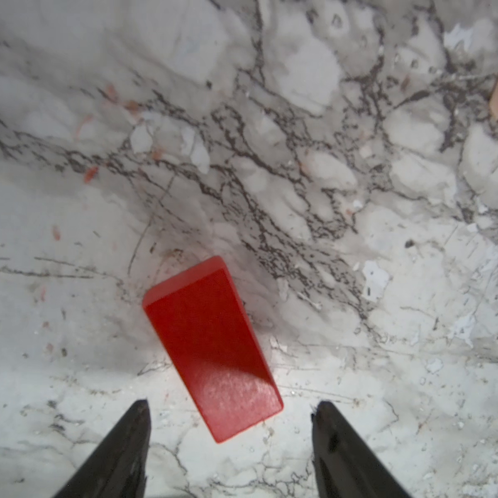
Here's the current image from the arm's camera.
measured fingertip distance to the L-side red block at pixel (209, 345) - 0.022 m
